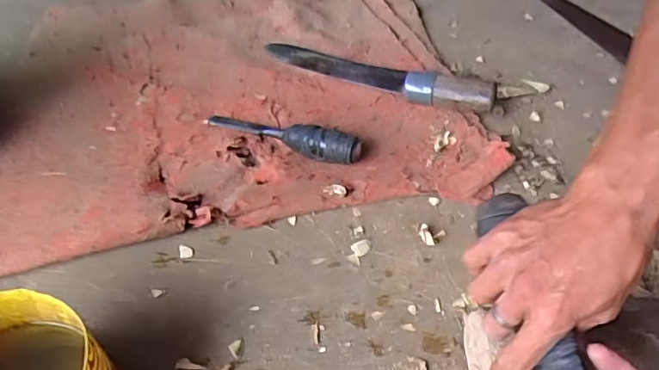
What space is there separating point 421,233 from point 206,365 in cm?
24.0

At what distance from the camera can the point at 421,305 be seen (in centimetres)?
49.5

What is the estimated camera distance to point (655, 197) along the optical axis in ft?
0.99

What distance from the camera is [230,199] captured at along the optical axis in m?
0.56

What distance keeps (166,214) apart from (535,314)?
360 millimetres

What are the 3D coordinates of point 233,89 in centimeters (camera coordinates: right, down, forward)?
(-12.4, -12.4, 67.8)

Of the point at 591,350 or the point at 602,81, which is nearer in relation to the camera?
the point at 591,350

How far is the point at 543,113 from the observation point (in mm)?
650

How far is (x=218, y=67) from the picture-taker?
0.71 m

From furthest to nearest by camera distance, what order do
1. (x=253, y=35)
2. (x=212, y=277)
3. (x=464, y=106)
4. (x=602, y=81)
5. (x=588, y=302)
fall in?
(x=253, y=35), (x=602, y=81), (x=464, y=106), (x=212, y=277), (x=588, y=302)

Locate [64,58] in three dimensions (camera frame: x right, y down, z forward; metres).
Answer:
(-0.370, -0.176, 0.731)

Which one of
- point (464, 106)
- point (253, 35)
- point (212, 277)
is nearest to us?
point (212, 277)

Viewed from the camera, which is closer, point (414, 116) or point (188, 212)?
point (188, 212)

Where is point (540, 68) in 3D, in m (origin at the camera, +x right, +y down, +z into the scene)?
(0.284, -0.157, 0.706)

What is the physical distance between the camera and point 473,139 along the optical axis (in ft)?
2.00

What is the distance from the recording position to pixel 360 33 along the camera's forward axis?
2.498 feet

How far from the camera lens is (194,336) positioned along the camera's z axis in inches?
18.80

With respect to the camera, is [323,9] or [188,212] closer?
[188,212]

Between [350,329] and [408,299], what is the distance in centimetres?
6.3

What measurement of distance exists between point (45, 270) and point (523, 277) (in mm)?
441

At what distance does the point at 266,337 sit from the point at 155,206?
0.17 meters

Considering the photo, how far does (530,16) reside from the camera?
0.78m

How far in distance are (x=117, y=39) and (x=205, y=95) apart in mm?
210
